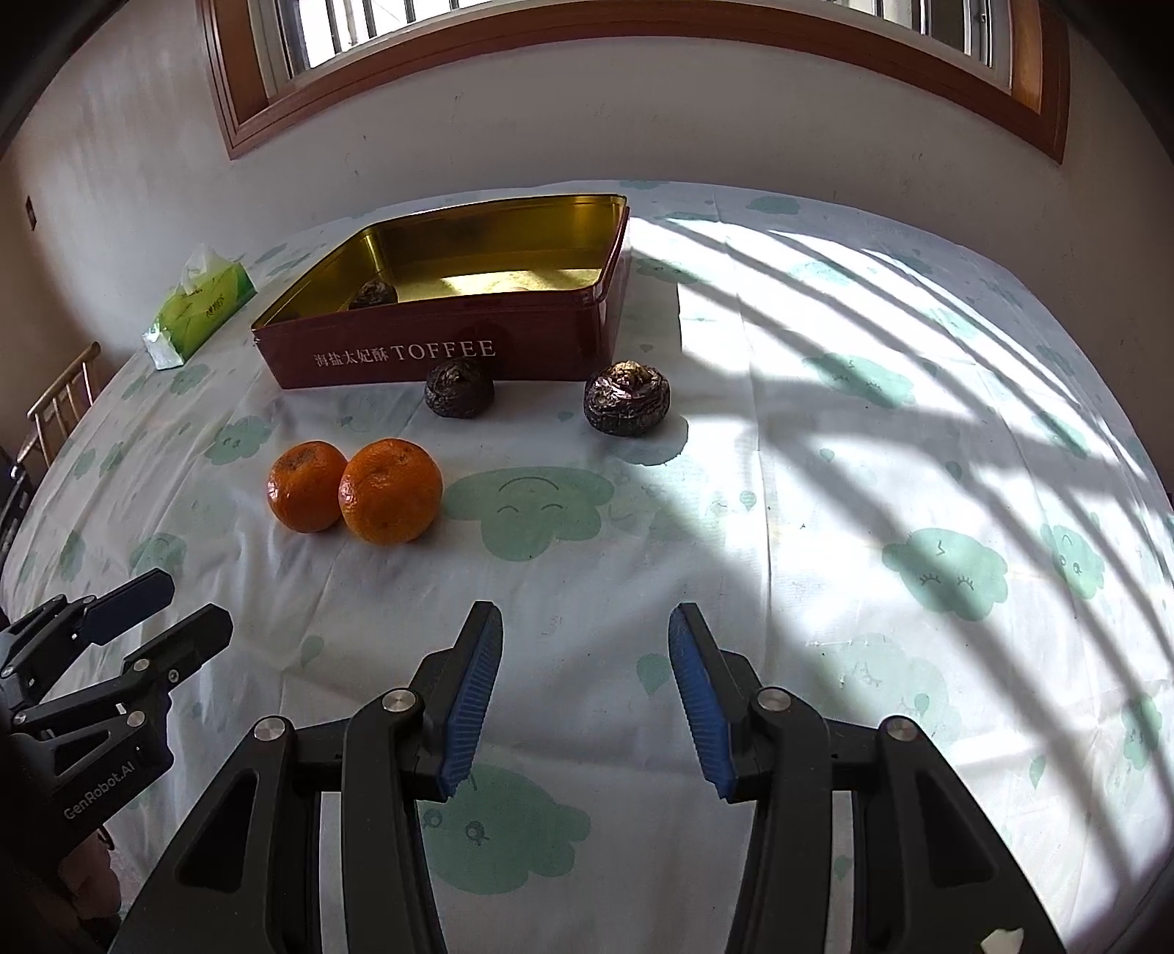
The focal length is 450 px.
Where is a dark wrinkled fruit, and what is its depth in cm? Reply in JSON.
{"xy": [625, 402], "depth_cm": 18.4}
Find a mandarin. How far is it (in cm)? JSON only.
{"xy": [389, 492], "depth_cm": 15.2}
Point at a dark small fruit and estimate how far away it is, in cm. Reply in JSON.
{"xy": [376, 293], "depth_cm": 27.6}
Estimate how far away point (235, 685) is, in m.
0.13
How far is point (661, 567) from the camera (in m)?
0.16
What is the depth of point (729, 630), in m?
0.14
